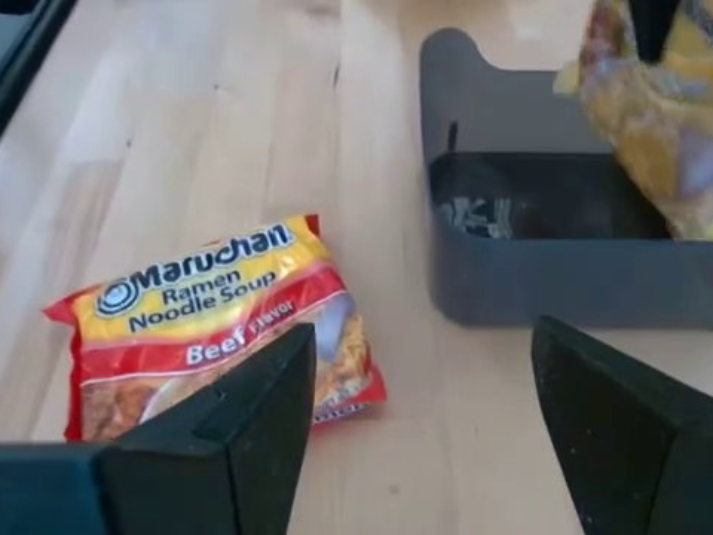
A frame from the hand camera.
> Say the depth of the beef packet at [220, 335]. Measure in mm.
It's roughly 208 mm from the lens.
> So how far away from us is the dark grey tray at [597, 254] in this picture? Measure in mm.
Close to 182 mm.
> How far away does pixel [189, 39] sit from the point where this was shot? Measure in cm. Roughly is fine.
Pixel [189, 39] sits about 39 cm away.
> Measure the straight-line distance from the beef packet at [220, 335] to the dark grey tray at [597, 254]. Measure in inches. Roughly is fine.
About 6 in, straight-line.
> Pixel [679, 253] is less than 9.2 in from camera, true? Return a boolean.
True
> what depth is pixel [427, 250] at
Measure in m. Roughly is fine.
0.27 m.
